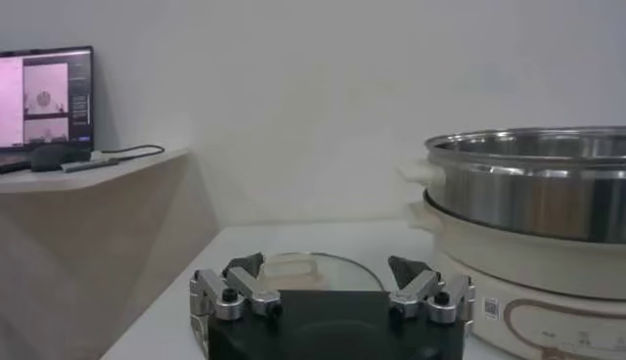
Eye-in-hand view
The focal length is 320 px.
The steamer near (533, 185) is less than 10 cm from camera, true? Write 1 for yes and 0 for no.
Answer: 0
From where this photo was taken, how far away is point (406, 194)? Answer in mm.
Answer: 758 mm
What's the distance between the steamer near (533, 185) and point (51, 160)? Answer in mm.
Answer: 678 mm
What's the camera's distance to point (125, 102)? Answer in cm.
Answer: 77.5 cm
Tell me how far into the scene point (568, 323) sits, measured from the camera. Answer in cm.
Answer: 29.7 cm
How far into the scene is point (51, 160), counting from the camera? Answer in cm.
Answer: 52.8 cm
